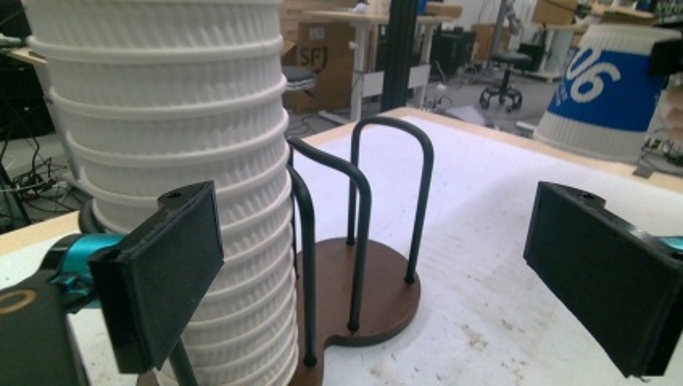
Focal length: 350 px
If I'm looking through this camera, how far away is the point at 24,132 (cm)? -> 198.7 centimeters
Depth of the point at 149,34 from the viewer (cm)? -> 9.2 centimeters
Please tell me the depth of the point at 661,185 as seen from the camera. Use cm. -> 48.0 centimeters
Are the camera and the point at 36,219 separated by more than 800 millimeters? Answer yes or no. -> yes
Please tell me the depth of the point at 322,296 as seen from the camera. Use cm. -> 26.0 centimeters
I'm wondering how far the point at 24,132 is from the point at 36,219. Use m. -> 0.900 meters
